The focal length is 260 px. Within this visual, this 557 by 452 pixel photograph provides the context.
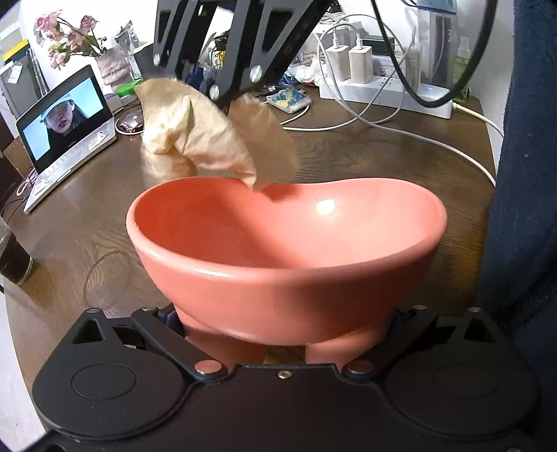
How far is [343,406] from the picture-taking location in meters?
0.045

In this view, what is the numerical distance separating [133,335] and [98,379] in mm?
36

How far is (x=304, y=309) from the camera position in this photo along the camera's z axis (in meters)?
0.062

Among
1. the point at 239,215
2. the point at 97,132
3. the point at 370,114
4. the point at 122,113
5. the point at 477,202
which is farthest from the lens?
the point at 122,113

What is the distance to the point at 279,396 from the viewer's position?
49 mm

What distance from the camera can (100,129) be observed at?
0.551 metres

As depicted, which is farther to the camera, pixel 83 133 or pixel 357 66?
pixel 83 133

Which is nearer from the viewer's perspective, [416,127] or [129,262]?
[129,262]

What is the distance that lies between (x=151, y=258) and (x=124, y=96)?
0.954m

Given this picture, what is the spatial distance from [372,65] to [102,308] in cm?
53.5

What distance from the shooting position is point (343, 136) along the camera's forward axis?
313 mm

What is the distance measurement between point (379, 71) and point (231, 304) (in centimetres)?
47.6

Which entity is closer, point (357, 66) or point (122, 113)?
point (357, 66)

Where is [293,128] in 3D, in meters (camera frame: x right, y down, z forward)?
(0.014, -0.138, 0.340)

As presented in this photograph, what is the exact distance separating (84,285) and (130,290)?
0.272 feet

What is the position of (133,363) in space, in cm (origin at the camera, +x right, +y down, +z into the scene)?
(-4.0, 3.6, 5.3)

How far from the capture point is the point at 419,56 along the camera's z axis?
0.271 m

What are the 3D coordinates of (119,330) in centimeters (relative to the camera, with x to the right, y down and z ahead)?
(-6.0, 3.8, 7.6)

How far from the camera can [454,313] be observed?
151 mm

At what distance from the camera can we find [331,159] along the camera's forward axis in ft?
0.933

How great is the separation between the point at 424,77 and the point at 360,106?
6.09 inches

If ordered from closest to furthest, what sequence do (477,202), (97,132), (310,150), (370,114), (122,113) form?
(477,202), (310,150), (370,114), (97,132), (122,113)

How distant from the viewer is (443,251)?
0.611 ft
